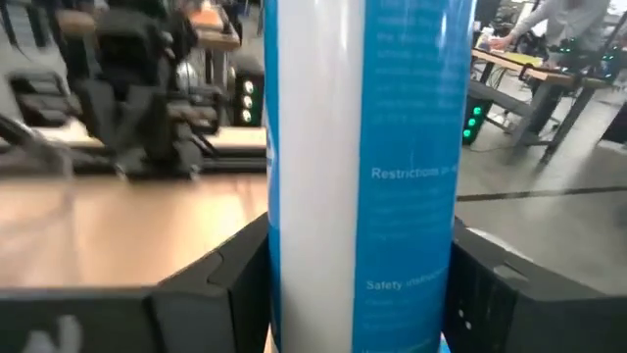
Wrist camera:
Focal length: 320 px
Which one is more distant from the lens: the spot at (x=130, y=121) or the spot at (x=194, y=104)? The spot at (x=194, y=104)
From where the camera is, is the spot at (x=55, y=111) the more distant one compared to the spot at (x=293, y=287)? Yep
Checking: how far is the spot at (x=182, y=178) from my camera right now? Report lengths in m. 0.535 meters
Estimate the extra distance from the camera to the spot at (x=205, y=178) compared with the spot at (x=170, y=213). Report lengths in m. 0.088 meters
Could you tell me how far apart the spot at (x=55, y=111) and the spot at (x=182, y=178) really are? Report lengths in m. 0.235 meters
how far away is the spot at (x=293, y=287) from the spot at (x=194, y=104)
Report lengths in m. 0.330 meters
